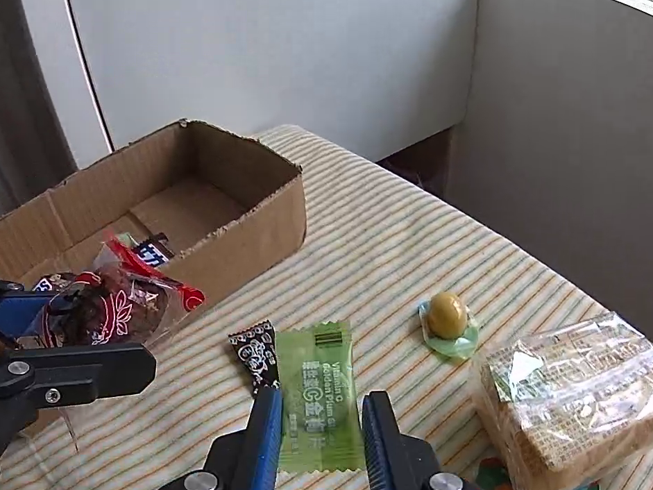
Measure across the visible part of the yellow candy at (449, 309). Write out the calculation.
Actual size ≈ 2.8 cm
Edge pixels: (442, 337), (453, 294)
Size in the image = √((453 − 442)² + (337 − 294)²) = 44 px
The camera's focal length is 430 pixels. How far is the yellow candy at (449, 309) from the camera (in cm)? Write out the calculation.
Distance = focal length × actual size ÷ size in the image = 430 × 2.8 ÷ 44 = 27.4 cm
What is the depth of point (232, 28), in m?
0.37
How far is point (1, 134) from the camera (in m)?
0.36
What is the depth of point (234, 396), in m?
0.24
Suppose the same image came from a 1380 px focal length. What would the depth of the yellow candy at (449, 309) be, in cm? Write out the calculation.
Distance = focal length × actual size ÷ size in the image = 1380 × 2.8 ÷ 44 = 87.8 cm
